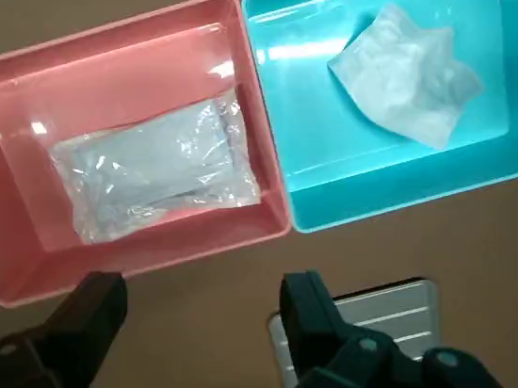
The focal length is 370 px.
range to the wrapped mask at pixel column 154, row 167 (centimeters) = 42.4
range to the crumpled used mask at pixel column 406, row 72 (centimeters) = 41.5
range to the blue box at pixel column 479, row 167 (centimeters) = 39.8
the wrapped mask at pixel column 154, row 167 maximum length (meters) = 0.225
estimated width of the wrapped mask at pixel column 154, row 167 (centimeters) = 11.3
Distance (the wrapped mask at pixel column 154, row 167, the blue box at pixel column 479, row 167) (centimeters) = 36.4
